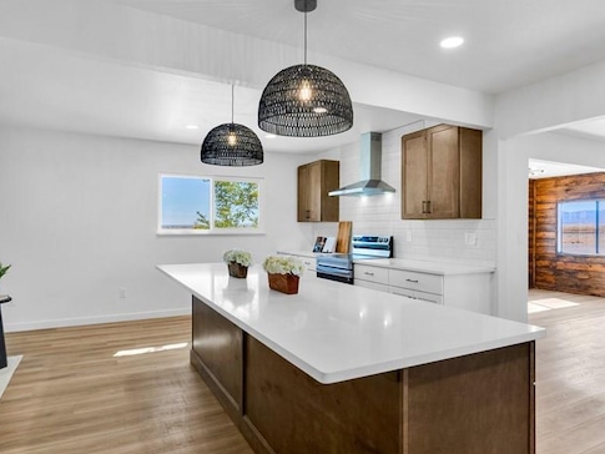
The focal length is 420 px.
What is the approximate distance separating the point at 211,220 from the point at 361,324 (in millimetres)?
4777

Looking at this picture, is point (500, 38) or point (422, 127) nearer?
point (500, 38)

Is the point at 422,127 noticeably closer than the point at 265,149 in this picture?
Yes

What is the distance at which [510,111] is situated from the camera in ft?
12.6

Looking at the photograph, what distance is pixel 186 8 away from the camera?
7.96ft

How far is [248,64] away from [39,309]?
423 centimetres

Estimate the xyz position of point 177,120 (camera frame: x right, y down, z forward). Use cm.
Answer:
(-138, -118, 465)

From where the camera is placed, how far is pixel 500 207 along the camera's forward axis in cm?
393

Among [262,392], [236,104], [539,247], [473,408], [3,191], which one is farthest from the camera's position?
[539,247]

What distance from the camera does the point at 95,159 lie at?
5.42 m

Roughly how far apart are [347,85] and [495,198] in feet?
6.12

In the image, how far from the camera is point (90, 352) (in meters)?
4.20

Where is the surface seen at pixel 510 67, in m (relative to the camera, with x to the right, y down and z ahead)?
(1.63, -1.24, 3.26)

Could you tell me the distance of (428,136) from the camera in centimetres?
434

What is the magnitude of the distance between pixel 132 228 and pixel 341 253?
9.30 feet

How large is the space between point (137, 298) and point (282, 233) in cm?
232

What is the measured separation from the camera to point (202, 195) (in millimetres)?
6191

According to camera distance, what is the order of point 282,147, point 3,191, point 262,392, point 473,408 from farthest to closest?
point 282,147 → point 3,191 → point 262,392 → point 473,408

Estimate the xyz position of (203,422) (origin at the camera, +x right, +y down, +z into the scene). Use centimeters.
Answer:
(-63, 125, 270)

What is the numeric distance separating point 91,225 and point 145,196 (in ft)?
2.49

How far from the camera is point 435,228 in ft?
15.1

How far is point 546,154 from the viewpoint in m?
4.83

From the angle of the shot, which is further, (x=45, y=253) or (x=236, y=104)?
(x=45, y=253)
